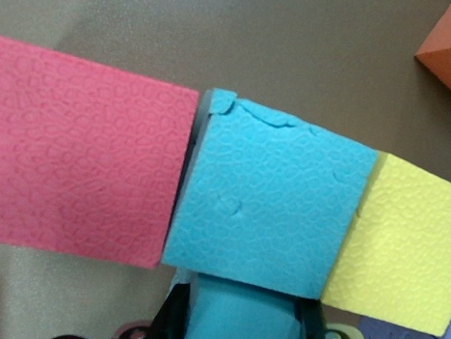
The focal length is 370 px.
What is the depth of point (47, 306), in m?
0.174
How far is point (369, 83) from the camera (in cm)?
19.0
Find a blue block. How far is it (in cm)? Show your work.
Position in the image: (270, 195)
Edges: (243, 281), (297, 118)
Span in pixels = sqrt((297 - 243)^2 + (281 - 118)^2) = 172 px
Real span: about 5.8 cm
Depth = focal length * real span / span in pixels = 370 * 5.8 / 172 = 12.5 cm
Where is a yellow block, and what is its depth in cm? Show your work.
Position in the image: (420, 232)
Edges: (381, 318), (442, 179)
Span in pixels = sqrt((442 - 381)^2 + (318 - 179)^2) = 152 px
Real span: about 5.7 cm
Depth = focal length * real span / span in pixels = 370 * 5.7 / 152 = 13.9 cm
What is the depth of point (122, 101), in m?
0.110
